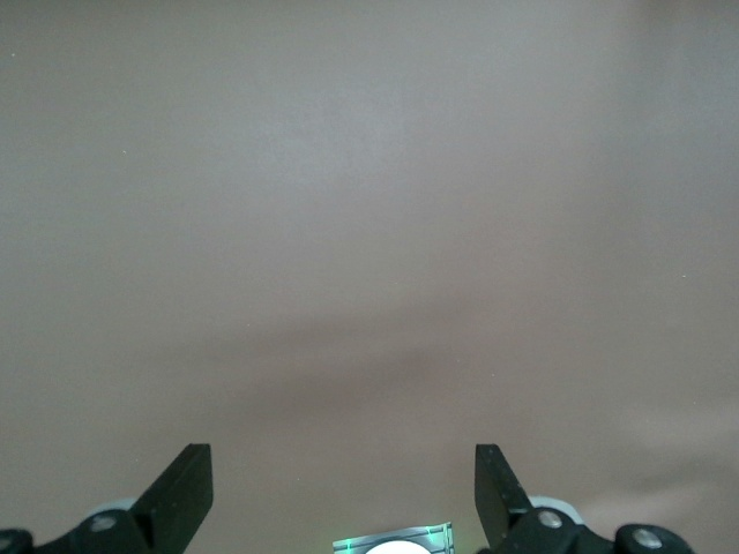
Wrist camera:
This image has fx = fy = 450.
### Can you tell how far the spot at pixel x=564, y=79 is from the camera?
63.3 centimetres.

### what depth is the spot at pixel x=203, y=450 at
14.9 centimetres.

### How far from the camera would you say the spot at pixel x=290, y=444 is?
68.8 centimetres.

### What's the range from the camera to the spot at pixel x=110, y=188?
60.1 centimetres.

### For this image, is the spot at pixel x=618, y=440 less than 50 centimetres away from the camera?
No.

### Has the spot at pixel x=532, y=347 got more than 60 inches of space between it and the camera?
No.

